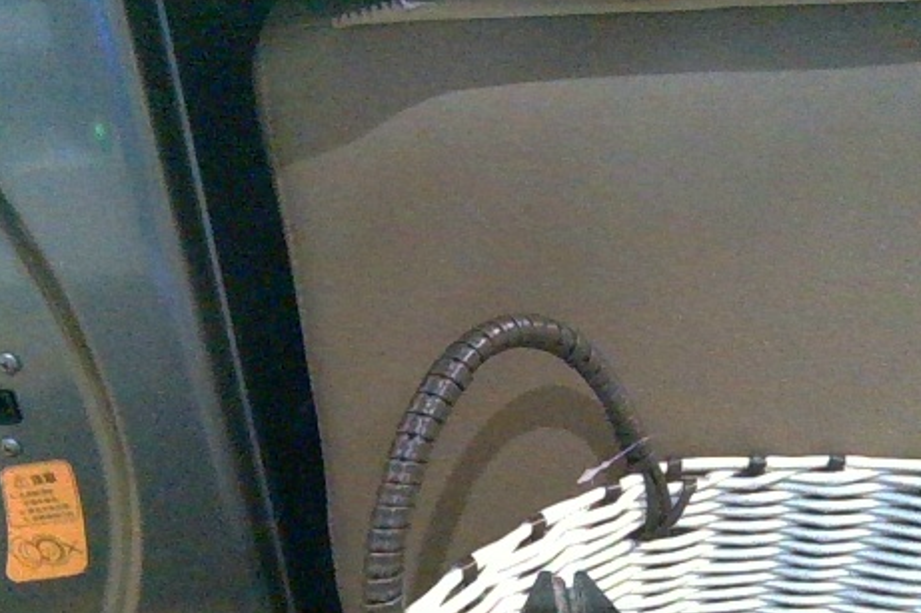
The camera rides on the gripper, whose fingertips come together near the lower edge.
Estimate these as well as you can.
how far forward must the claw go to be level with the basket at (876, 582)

187 mm

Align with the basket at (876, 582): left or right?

Right

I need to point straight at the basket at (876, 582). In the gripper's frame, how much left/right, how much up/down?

165 mm right; 168 mm down

